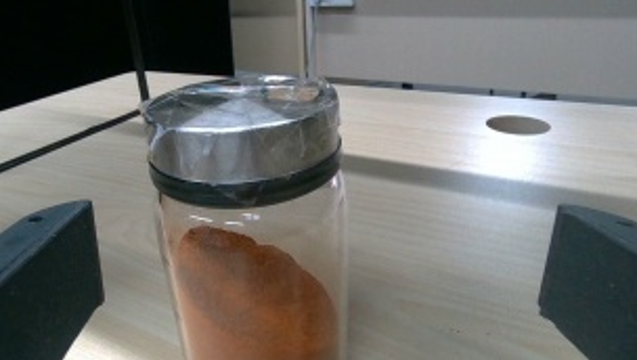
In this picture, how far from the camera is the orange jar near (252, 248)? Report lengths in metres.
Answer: That's 0.161 metres.
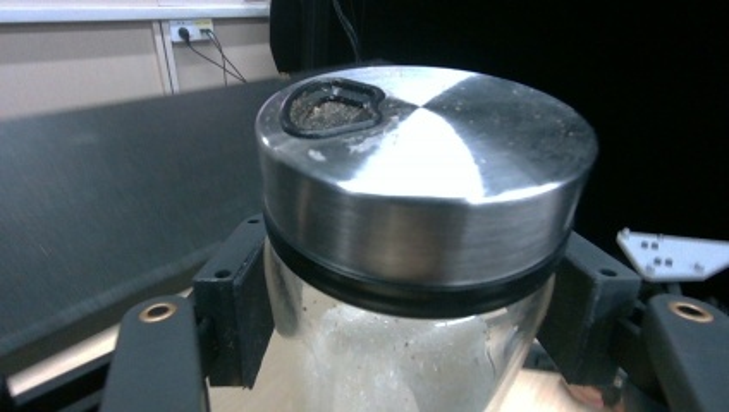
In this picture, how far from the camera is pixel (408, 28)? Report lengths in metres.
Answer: That's 1.206 metres.
